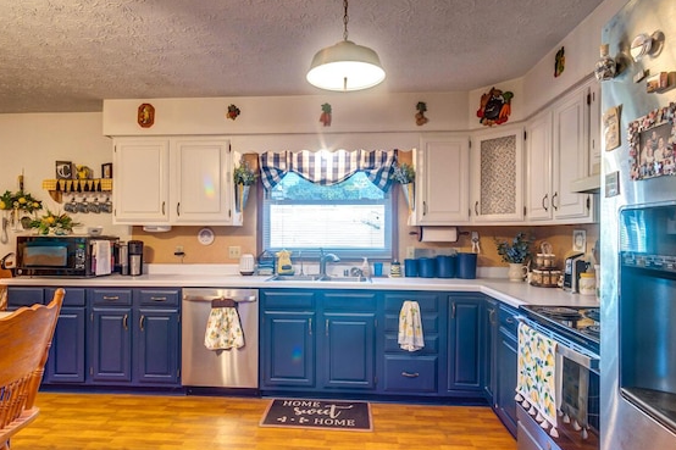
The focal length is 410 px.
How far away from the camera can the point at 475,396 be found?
9.95 ft

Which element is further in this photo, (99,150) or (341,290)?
(99,150)

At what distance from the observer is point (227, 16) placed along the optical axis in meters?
2.19

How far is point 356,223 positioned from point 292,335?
1180 millimetres

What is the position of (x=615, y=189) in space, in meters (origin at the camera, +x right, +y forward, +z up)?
(0.82, 1.25, 0.10)

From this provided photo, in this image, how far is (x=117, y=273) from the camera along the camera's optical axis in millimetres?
3583

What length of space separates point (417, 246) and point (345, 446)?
1798 millimetres

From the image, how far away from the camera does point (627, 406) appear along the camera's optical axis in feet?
3.94

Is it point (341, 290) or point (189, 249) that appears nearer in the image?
point (341, 290)

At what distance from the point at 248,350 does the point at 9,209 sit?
2.84 metres

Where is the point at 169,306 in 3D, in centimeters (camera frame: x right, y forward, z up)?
(-132, 312, -64)

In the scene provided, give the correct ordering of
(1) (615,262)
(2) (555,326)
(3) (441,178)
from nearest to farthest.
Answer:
(1) (615,262)
(2) (555,326)
(3) (441,178)

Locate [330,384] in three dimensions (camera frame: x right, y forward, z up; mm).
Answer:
(-64, 3065, -1205)

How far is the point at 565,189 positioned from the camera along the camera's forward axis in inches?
103

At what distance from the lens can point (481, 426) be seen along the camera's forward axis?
108 inches

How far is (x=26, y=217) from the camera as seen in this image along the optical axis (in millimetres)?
3829

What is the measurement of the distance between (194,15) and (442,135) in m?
2.10

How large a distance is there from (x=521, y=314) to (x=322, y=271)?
1670 millimetres

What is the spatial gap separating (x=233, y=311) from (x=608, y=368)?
2.42 m

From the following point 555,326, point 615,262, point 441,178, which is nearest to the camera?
point 615,262

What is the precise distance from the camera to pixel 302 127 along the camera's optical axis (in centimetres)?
349

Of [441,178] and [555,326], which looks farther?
[441,178]

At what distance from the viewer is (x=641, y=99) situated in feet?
3.75
